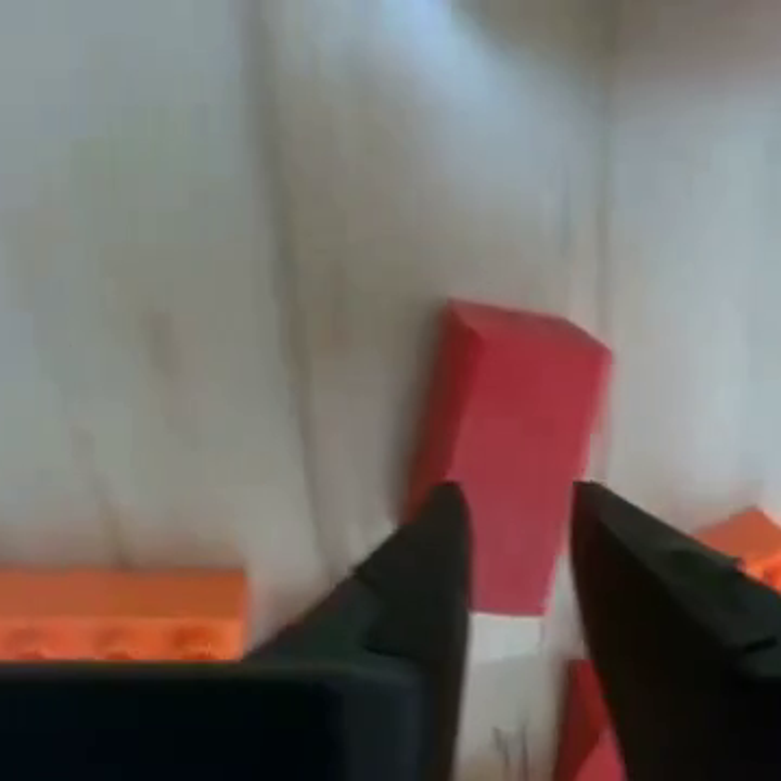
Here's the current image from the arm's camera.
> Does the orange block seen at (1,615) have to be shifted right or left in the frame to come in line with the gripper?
right
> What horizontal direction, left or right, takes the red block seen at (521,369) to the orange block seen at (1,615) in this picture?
left
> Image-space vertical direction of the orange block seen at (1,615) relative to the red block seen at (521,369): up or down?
down
